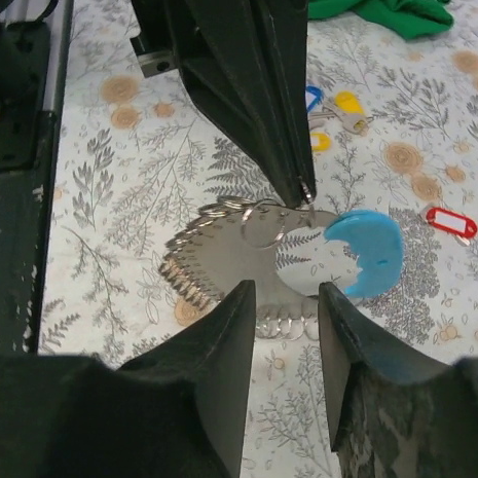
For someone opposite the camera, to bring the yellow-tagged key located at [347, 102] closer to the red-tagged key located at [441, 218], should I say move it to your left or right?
Left
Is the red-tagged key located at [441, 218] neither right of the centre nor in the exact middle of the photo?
No
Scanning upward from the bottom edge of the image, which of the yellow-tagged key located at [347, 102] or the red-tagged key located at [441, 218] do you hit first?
The red-tagged key
